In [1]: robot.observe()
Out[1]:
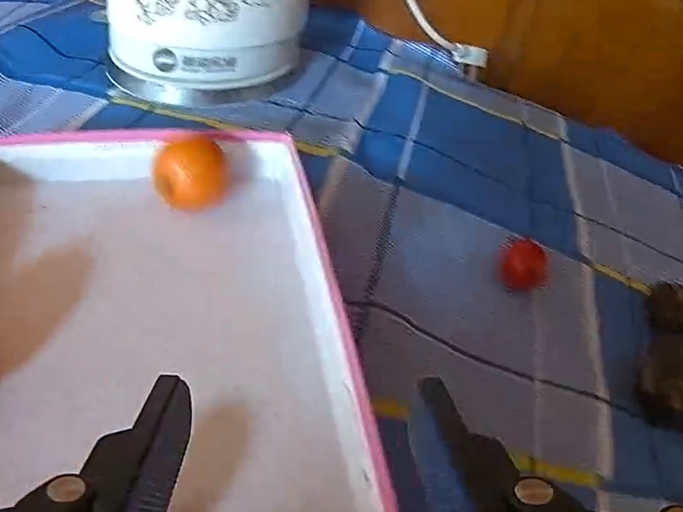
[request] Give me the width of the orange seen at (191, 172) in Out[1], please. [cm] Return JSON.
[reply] {"result_cm": 4.1}
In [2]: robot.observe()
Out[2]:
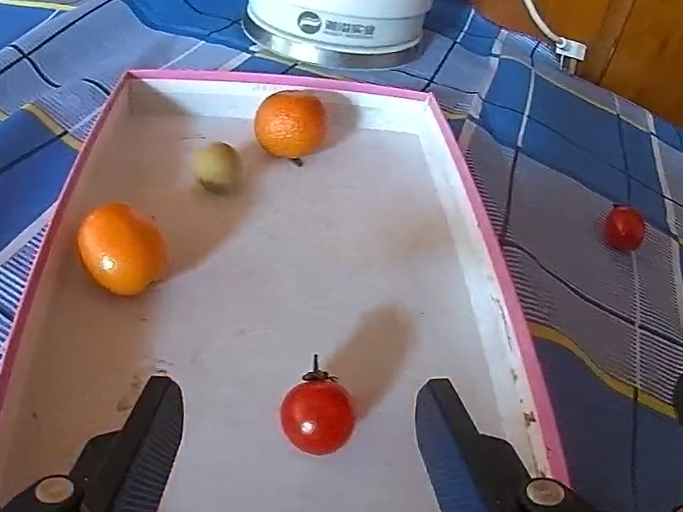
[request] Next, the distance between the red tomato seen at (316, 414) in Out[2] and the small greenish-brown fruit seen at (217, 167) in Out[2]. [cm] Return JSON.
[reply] {"result_cm": 14.0}
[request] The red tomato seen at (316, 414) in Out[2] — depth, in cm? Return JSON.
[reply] {"result_cm": 16.3}
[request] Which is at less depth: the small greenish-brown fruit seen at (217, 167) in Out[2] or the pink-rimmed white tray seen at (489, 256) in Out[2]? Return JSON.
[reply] {"result": "pink-rimmed white tray"}
